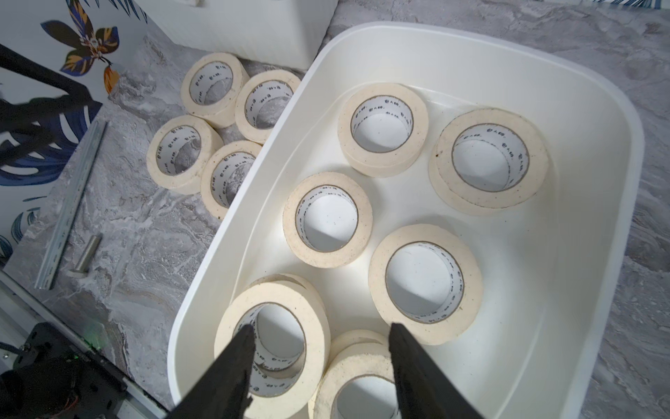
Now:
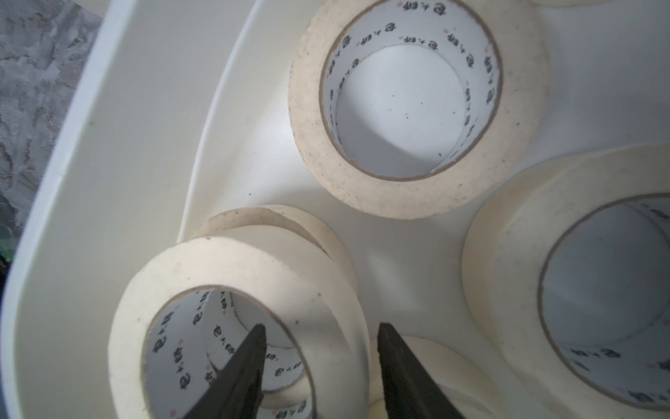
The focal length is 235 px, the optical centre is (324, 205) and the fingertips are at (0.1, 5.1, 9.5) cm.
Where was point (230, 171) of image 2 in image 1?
[255, 261]
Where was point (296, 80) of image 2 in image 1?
[285, 218]
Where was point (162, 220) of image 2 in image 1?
[226, 289]
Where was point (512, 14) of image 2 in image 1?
[356, 190]
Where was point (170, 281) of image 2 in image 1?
[244, 305]
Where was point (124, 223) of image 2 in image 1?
[214, 290]
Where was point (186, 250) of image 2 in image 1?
[250, 291]
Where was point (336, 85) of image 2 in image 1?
[302, 215]
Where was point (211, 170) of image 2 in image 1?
[248, 261]
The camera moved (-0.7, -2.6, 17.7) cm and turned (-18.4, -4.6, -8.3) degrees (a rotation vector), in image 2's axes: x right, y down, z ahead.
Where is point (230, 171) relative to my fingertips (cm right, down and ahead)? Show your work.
Same point in image 1: (255, 261)
Lens distortion: small
Corrected for the turn = (255, 261) rotated by (18.4, 4.6, 8.3) degrees = (274, 176)
Parallax in x = 274 − 230 = 44 px
Pixels from centre = 274 − 324 = -50 px
Depth = (focal length × move right − pixels from centre × move ahead) / parallax = (235 × (-0.7) − (-50) × 17.7) / 44 = (-164.5 − (-885)) / 44 = 720.5 / 44 = 16.4 cm
Right of the camera ≈ -6.6 cm
Down from the camera ≈ -2.2 cm
Offset = (right, down, depth) − fingertips = (-6.6, -2.2, 16.4) − (0.1, 5.1, 9.5) = (-6.7, -7.3, 6.9) cm
Is that point where the fingertips would close? no
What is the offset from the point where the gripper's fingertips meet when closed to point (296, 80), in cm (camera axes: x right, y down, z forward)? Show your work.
Same point in image 1: (285, 218)
Lens distortion: small, but non-square pixels can throw off triangulation
Estimated depth ≈ 12.6 cm
Right of the camera ≈ -1.5 cm
Down from the camera ≈ -6.2 cm
Offset = (right, down, depth) − fingertips = (-1.5, -6.2, 12.6) − (0.1, 5.1, 9.5) = (-1.6, -11.3, 3.1) cm
Is that point where the fingertips would close? no
